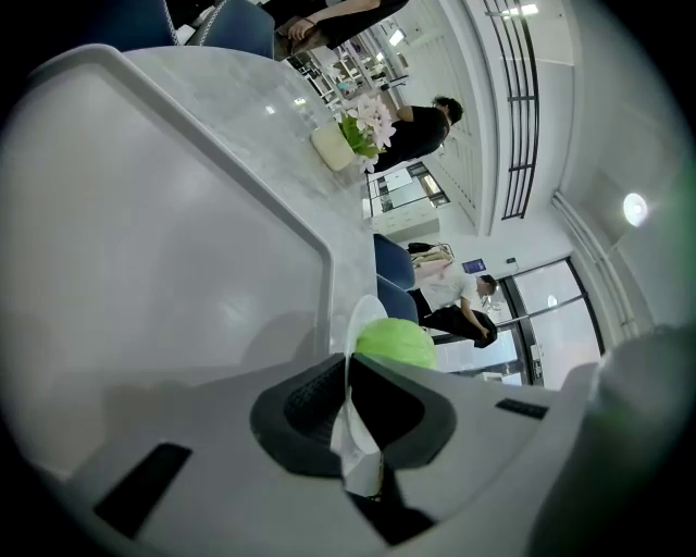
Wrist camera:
Guess how far the spot at column 223, row 359 is from the lens. I need it in meters.
Answer: 0.10
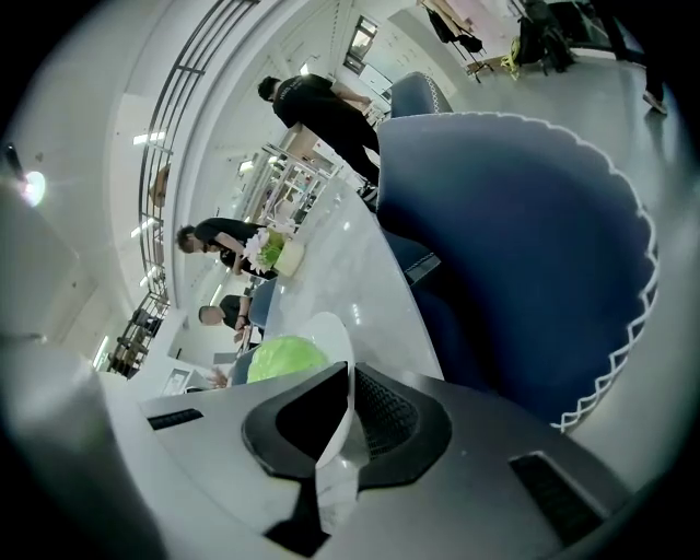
Guess how far the spot at column 264, row 161 is from the lens. I need it in meters.
Answer: 1.96
